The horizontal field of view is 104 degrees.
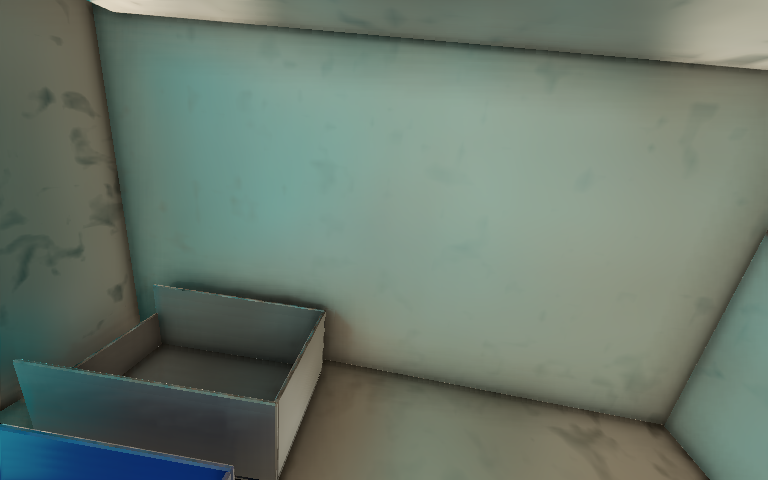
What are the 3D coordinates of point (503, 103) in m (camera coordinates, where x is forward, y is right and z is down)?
(0.227, 0.090, -0.103)

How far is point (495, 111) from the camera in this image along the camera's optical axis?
22.9cm

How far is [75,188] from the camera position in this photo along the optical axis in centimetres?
25.6

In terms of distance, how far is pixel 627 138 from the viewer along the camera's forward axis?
0.731 feet

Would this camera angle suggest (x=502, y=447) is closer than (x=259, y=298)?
Yes

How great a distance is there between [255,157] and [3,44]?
6.51 inches

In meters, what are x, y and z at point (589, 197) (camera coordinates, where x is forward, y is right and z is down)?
(0.238, 0.162, -0.034)

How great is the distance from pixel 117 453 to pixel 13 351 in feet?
0.584

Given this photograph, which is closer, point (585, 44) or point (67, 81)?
point (585, 44)

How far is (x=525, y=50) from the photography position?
215 mm

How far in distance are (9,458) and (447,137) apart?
32.2cm

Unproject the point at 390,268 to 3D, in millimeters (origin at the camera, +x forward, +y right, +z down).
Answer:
(278, 6, 26)

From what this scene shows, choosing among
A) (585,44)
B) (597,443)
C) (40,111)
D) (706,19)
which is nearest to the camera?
(706,19)

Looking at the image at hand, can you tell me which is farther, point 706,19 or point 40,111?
point 40,111

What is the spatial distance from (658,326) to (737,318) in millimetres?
49

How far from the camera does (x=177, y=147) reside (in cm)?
27.2

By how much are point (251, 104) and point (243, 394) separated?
0.817 feet

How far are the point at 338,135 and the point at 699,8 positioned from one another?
21.5cm

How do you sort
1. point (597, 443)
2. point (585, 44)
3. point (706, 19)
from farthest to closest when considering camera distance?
point (597, 443)
point (585, 44)
point (706, 19)

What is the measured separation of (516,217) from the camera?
250mm

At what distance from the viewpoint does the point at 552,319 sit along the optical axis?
0.272 meters

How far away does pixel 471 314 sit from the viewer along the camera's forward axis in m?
0.281

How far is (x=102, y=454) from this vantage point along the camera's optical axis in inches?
5.79
